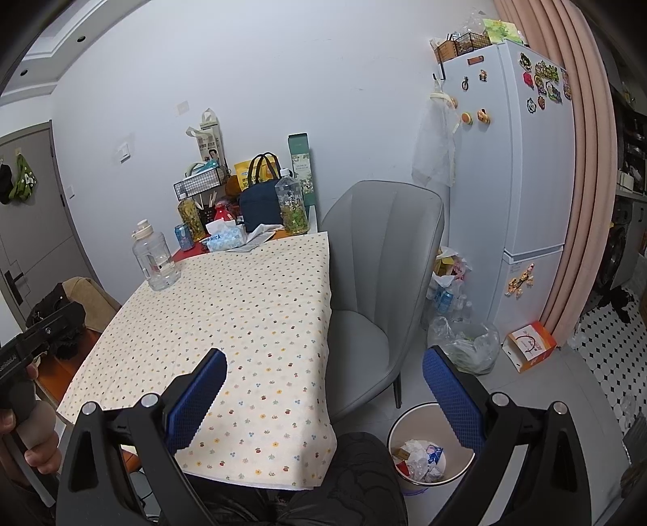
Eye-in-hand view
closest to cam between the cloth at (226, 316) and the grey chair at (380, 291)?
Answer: the cloth
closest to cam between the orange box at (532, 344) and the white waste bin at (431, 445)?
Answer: the white waste bin
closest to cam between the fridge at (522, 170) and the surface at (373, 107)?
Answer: the fridge at (522, 170)
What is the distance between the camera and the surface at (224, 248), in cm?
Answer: 83.2 cm
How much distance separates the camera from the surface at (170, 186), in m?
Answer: 1.127 m
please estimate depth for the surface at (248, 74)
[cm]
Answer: 85.6 cm
